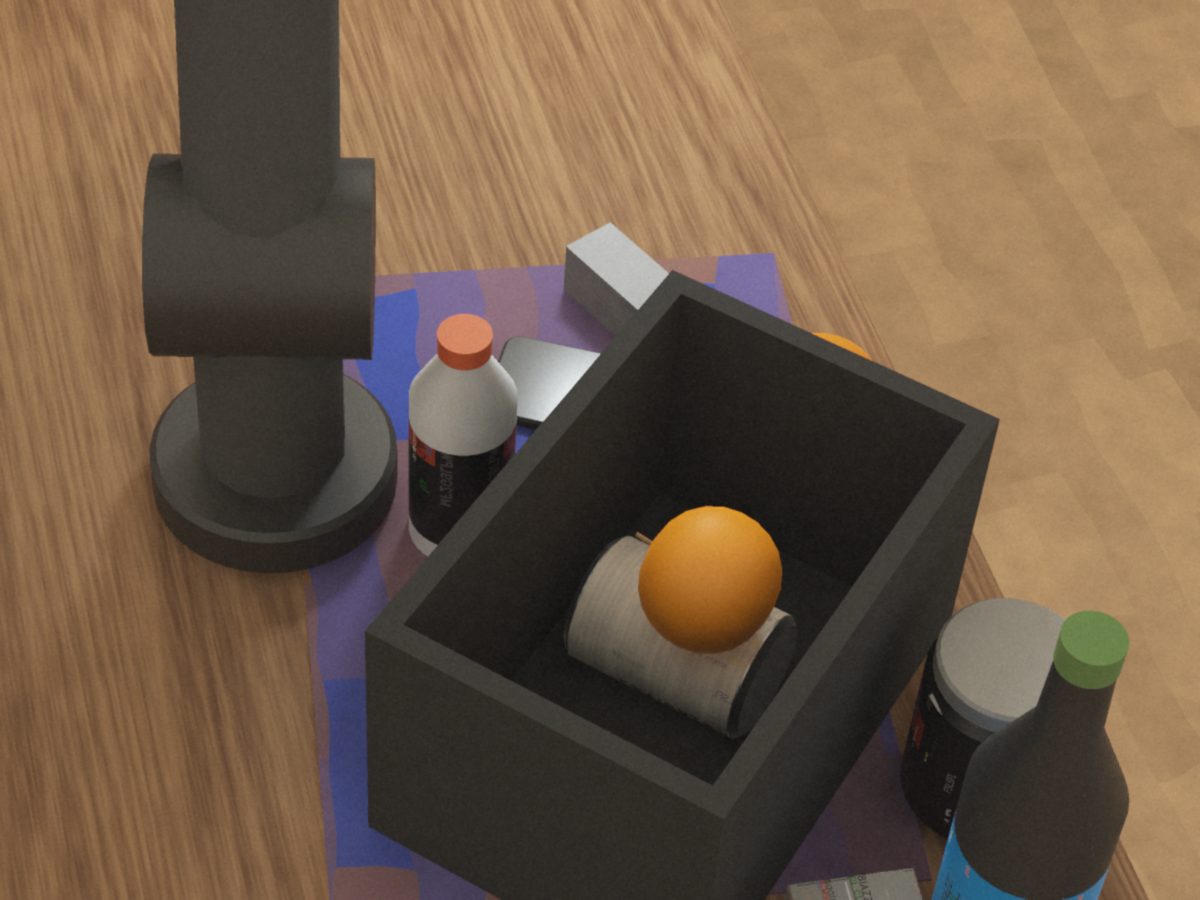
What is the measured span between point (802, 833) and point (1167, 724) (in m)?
1.145

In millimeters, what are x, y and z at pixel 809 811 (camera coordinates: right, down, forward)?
(110, 191, 1425)

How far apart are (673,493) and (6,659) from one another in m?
0.395

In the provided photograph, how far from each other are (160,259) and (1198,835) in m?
1.349

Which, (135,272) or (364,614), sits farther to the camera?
(135,272)

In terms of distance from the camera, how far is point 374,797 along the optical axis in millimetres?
1414

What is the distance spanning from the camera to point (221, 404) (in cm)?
149.3

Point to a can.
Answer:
(664, 667)

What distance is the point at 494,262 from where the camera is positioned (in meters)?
1.729

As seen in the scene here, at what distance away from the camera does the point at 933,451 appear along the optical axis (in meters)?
1.450

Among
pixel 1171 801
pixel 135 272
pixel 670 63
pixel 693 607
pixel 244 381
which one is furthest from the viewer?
pixel 1171 801

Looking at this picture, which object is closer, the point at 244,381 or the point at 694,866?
the point at 694,866

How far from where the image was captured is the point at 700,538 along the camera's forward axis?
138.4 centimetres

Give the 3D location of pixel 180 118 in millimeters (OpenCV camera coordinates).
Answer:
(-217, -171, 1396)

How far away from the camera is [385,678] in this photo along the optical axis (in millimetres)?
1330

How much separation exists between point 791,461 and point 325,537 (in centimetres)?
26.7

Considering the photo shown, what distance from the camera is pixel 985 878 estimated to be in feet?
4.135

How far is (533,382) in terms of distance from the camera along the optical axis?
164.7 cm
